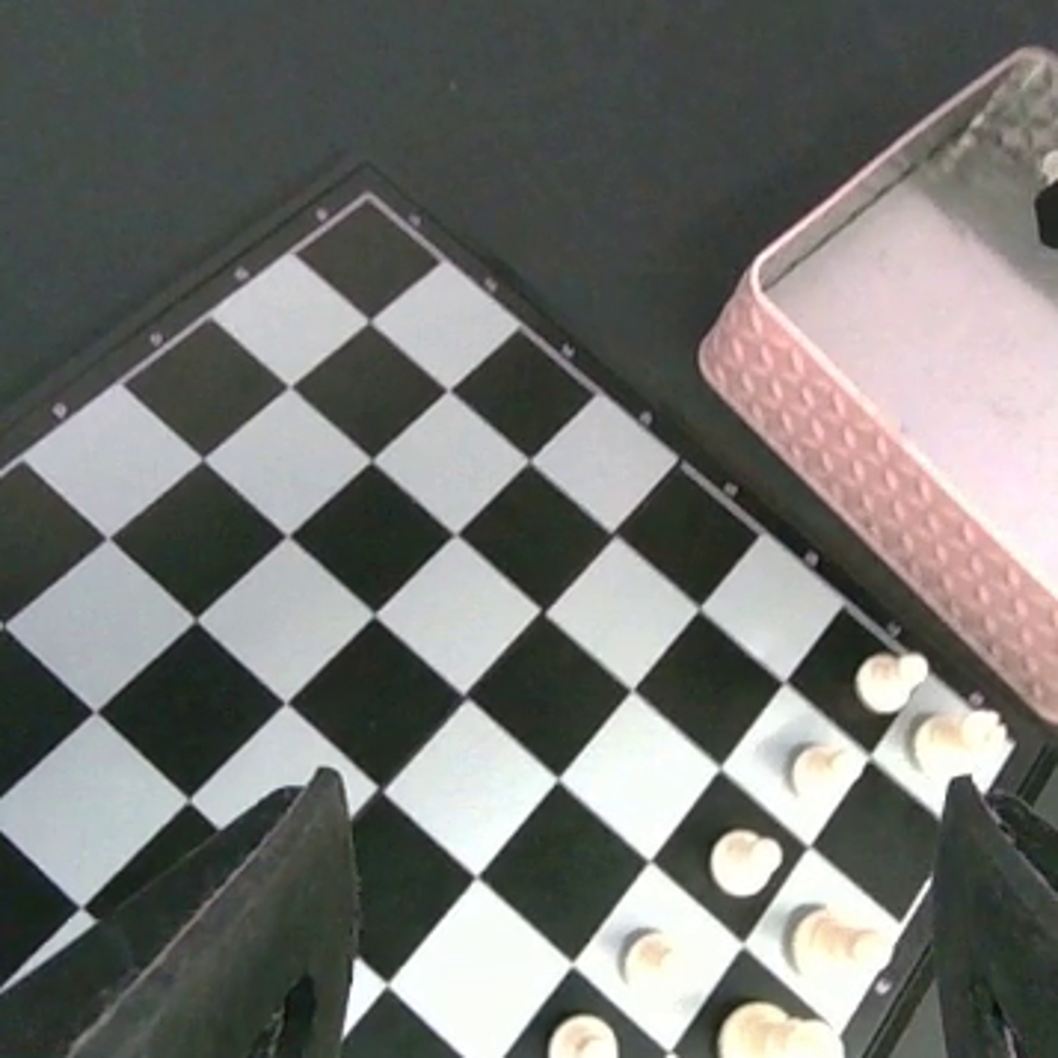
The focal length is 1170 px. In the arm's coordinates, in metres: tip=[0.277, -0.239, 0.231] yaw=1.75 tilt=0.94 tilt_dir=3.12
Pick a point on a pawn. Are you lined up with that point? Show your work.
Pawn: pixel (772, 1050)
Where the gripper would land if lowered vertically: (422, 970)
Offset right in the image ≈ 0.083 m
Offset up in the image ≈ -0.016 m
Image right, in the arm's axes = (cos(yaw), sin(yaw)) = (cos(1.75), sin(1.75)) = (-0.178, 0.984)
Image up, in the arm's axes = (-sin(yaw), cos(yaw)) = (-0.984, -0.178)
Move = offset right * image right + offset up * image up = 0.083 * (-0.178, 0.984) + (-0.016) * (-0.984, -0.178) = (0.001, 0.085) m
New position = tip + move = (0.277, -0.239) + (0.001, 0.085) = (0.278, -0.154) m
Length of the move = sqrt(0.001^2 + 0.085^2) = 0.085 m
Lined up (within 0.02 m)? 0.085 >= 0.02, so no
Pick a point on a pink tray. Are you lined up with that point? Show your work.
Pink tray: pixel (970, 386)
Where the gripper would land if lowered vertically: (422, 970)
Offset right in the image ≈ 0.172 m
Offset up in the image ≈ 0.191 m
Image right, in the arm's axes = (cos(yaw), sin(yaw)) = (cos(1.75), sin(1.75)) = (-0.178, 0.984)
Image up, in the arm's axes = (-sin(yaw), cos(yaw)) = (-0.984, -0.178)
Move = offset right * image right + offset up * image up = 0.172 * (-0.178, 0.984) + 0.191 * (-0.984, -0.178) = (-0.219, 0.135) m
New position = tip + move = (0.277, -0.239) + (-0.219, 0.135) = (0.058, -0.104) m
Length of the move = sqrt((-0.219)^2 + 0.135^2) = 0.257 m
Lined up (within 0.02 m)? 0.257 >= 0.02, so no
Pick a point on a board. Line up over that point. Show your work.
Board: pixel (351, 526)
Where the gripper would land if lowered vertically: (422, 970)
Offset right in the image ≈ -0.030 m
Offset up in the image ≈ 0.110 m
Image right, in the arm's axes = (cos(yaw), sin(yaw)) = (cos(1.75), sin(1.75)) = (-0.178, 0.984)
Image up, in the arm's axes = (-sin(yaw), cos(yaw)) = (-0.984, -0.178)
Move = offset right * image right + offset up * image up = -0.030 * (-0.178, 0.984) + 0.110 * (-0.984, -0.178) = (-0.103, -0.049) m
New position = tip + move = (0.277, -0.239) + (-0.103, -0.049) = (0.174, -0.288) m
Length of the move = sqrt((-0.103)^2 + (-0.049)^2) = 0.114 m
Already lined up (within 0.02 m)? 0.114 >= 0.02, so no
